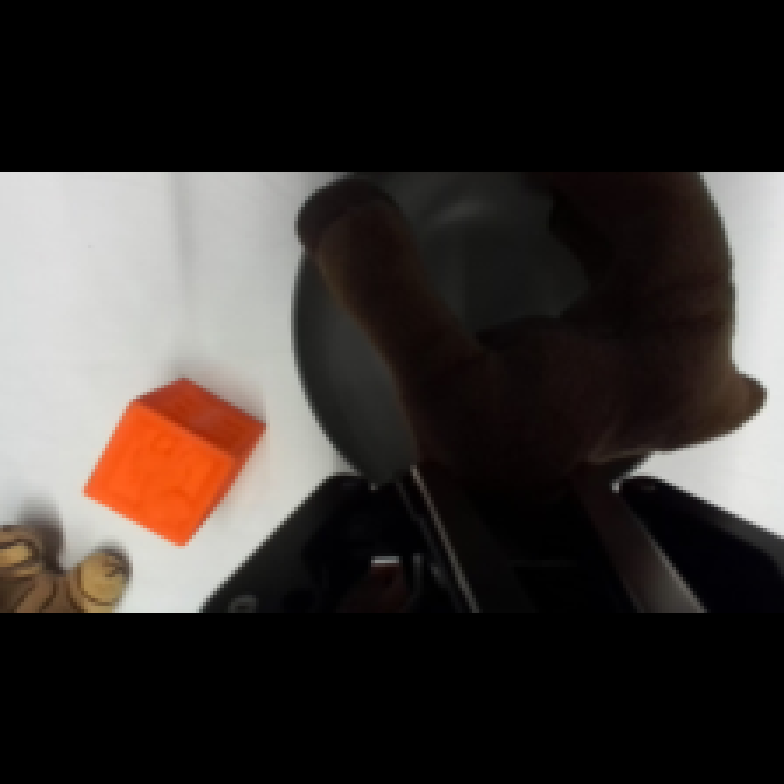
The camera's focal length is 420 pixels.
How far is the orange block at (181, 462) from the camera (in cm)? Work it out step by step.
Actual span ~ 5.5 cm
Edge pixels: (121, 429), (228, 488)
Apparent span = sqrt((228 - 121)**2 + (488 - 429)**2) = 122 px
Distance from the camera = focal length * actual span / apparent span = 420 * 5.5 / 122 = 18.9 cm
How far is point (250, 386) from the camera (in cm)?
24.1
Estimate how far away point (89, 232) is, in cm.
22.4
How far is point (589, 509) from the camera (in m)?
0.095
